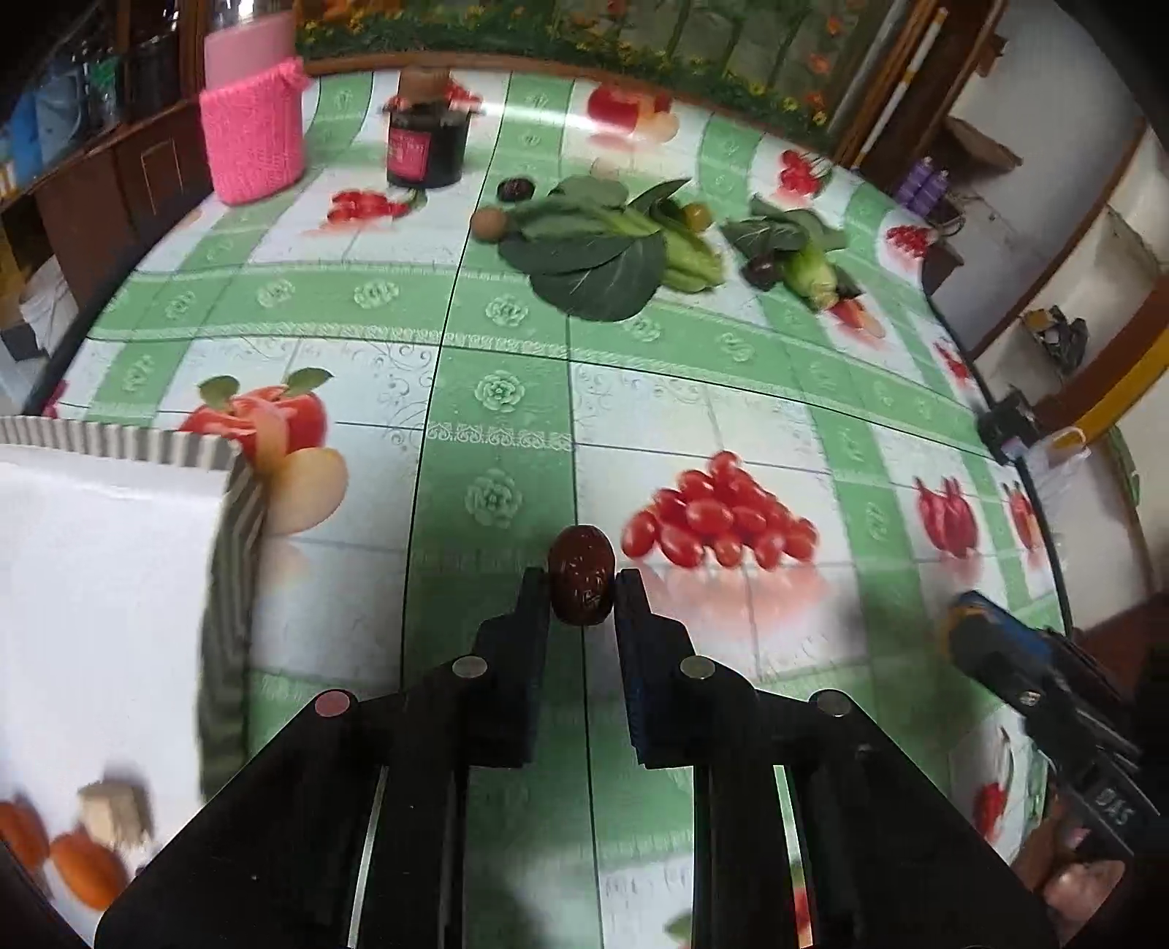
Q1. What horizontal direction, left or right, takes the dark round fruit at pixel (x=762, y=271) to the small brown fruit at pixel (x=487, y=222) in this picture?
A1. Left

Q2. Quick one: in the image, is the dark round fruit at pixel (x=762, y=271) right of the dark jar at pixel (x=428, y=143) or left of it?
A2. Right

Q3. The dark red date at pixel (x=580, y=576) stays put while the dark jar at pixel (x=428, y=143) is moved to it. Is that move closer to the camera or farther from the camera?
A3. Closer

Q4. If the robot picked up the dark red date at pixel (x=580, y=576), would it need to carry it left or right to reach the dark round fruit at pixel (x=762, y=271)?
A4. Right

